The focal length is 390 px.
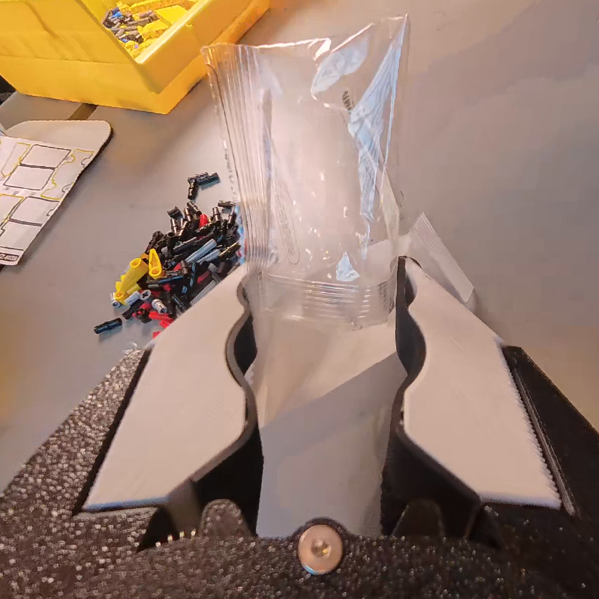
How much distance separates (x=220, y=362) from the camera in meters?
0.090

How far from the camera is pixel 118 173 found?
0.348 metres

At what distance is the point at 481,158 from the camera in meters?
0.231

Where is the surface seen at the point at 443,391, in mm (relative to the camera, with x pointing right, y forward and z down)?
(31, 79, 20)

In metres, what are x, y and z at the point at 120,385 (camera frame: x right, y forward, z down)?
(-0.038, 0.086, 0.019)

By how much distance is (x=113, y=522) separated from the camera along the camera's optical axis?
0.061 meters

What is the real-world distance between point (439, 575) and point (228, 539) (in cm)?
3.0

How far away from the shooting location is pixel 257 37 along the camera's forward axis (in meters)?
0.404

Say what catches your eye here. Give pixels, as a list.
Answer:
- clear plastic bag [305, 168]

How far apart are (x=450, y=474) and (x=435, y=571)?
1.8 cm

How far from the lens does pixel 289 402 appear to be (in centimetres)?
18.9

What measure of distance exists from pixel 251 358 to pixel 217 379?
0.075ft

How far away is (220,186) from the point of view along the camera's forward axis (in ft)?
0.968

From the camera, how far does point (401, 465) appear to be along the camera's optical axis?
7.3cm
